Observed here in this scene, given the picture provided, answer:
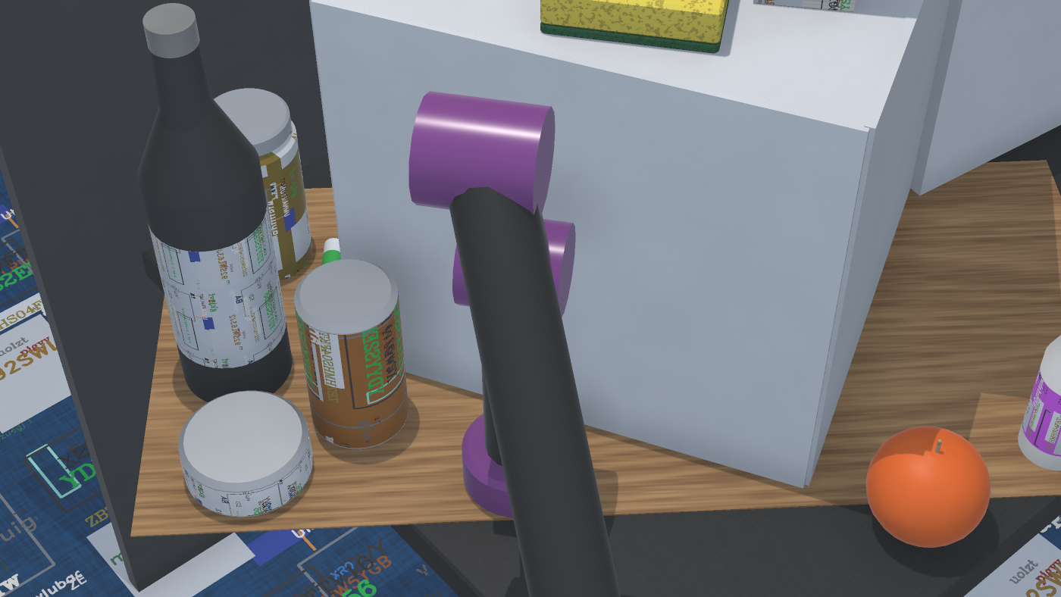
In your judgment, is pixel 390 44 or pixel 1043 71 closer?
pixel 390 44

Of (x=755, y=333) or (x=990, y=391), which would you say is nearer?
(x=755, y=333)

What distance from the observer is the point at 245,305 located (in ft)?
3.577

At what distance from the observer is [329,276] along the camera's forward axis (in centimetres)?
107.0

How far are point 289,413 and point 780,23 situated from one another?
1.348 feet

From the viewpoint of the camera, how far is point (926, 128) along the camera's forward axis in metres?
1.253

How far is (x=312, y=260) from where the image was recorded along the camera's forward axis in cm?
125.3

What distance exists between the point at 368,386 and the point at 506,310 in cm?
30.6

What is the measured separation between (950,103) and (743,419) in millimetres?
323

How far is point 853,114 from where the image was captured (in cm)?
89.1

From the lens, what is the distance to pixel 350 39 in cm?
97.3

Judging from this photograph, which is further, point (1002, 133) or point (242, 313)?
point (1002, 133)

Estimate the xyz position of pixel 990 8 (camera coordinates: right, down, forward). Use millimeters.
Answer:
(326, -206, 1187)

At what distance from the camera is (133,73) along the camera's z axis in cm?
145.0

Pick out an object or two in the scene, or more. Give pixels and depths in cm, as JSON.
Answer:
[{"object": "bottle", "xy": [209, 224], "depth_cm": 103.1}]

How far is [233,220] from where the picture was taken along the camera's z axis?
103.8 centimetres

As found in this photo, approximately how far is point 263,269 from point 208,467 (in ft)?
0.434

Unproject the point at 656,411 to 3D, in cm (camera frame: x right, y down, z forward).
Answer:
(8.3, 7.4, 110.3)
